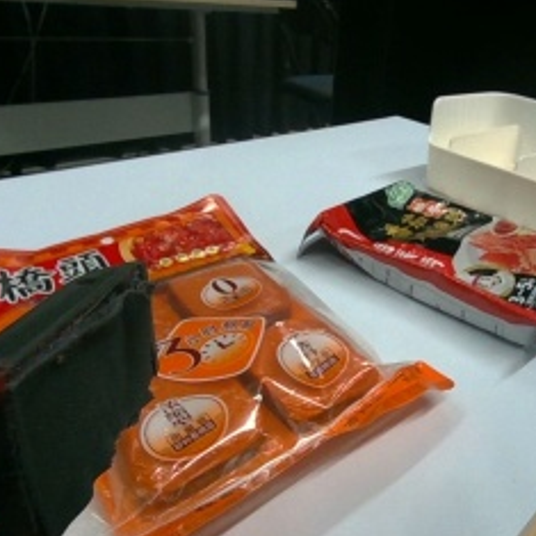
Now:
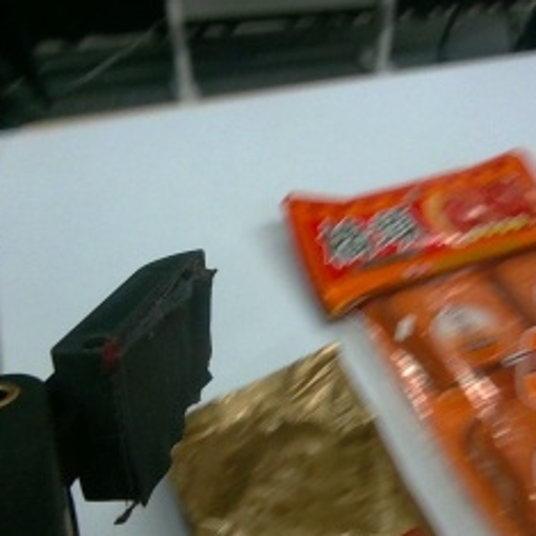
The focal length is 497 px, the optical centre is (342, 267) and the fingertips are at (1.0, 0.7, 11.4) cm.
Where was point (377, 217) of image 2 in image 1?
[63, 261]
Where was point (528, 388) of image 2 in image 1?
[161, 368]
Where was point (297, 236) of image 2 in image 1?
out of view
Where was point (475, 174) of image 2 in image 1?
[174, 217]
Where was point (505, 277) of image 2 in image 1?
[177, 286]
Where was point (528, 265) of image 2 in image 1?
[204, 274]
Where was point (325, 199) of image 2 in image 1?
[1, 252]
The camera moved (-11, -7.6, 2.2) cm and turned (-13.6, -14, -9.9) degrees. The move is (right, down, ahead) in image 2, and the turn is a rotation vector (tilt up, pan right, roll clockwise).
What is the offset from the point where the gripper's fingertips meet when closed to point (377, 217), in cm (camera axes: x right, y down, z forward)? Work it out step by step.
Same point in image 1: (63, 261)
Lens distortion: small
With the camera's turn undone = (63, 261) rotated by (13.6, 14, 9.9) degrees = (213, 111)
Disparity in x = 213 - 377 = -164 px
Pixels from centre = 213 - 342 = -129 px
Depth = (focal length × move right - pixels from centre × move ahead) / disparity = (497 × (-11) - (-129) × 2.2) / (-164) = (-5467 - (-283.8)) / (-164) = -5183.2 / (-164) = 31.6 cm
Right of the camera = (x - centre x) × depth / focal length = (377 - 342) × 31.6 / 497 = 2.2 cm
Down from the camera = (y - centre y) × depth / focal length = (217 - 267) × 31.6 / 497 = -3.2 cm
From the fingertips = (right, down, depth) - fingertips = (2.2, -3.2, 31.6) - (1.0, 0.7, 11.4) = (1.2, -3.9, 20.2) cm
Between the fingers? no
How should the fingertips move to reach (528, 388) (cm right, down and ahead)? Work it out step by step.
Same point in image 1: (161, 368)
Lens distortion: small
With the camera's turn undone = (161, 368) rotated by (13.6, 14, 9.9) degrees = (287, 226)
Disparity in x = 287 - 528 = -241 px
Pixels from centre = 287 - 342 = -55 px
Depth = (focal length × move right - pixels from centre × move ahead) / disparity = (497 × (-11) - (-55) × 2.2) / (-241) = (-5467 - (-121)) / (-241) = -5346 / (-241) = 22.2 cm
Right of the camera = (x - centre x) × depth / focal length = (528 - 342) × 22.2 / 497 = 8.3 cm
Down from the camera = (y - centre y) × depth / focal length = (388 - 267) × 22.2 / 497 = 5.4 cm
From the fingertips = (right, down, depth) - fingertips = (8.3, 5.4, 22.2) - (1.0, 0.7, 11.4) = (7.3, 4.7, 10.8) cm
Between the fingers? no
